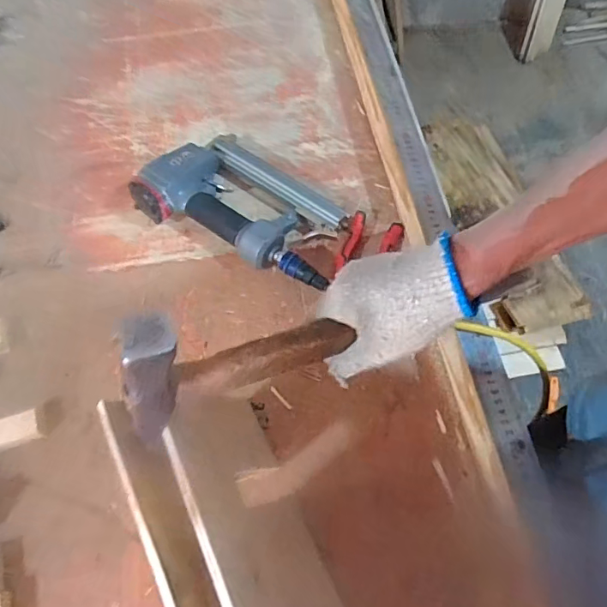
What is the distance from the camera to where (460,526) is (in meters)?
0.475

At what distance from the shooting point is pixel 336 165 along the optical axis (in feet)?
2.257

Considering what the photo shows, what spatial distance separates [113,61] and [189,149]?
0.929ft

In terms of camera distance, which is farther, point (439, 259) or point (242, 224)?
point (242, 224)

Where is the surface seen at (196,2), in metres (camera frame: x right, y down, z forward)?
(-0.182, -0.513, 0.855)

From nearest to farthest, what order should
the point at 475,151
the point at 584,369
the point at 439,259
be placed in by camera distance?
the point at 439,259 → the point at 584,369 → the point at 475,151

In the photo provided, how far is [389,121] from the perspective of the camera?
655 millimetres

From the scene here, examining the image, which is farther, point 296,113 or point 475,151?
point 475,151

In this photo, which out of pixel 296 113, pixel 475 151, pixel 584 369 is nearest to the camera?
pixel 584 369

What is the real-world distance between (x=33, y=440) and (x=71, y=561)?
0.418 ft

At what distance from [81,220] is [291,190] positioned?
0.917 ft

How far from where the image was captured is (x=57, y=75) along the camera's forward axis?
77.7 centimetres

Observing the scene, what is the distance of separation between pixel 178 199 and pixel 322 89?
0.296m

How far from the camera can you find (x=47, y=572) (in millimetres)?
473

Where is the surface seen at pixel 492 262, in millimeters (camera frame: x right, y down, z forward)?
(132, -28, 350)

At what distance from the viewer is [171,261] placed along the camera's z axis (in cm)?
62.7

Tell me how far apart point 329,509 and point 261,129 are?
517 millimetres

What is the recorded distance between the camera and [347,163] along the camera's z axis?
0.688 m

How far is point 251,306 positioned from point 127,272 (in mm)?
163

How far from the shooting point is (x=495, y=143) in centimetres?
163.9

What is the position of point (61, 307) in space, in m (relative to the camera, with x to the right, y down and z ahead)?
(-0.288, 0.005, 0.597)

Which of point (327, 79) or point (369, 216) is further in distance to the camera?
point (327, 79)

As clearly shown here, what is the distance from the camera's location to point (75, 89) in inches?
30.05
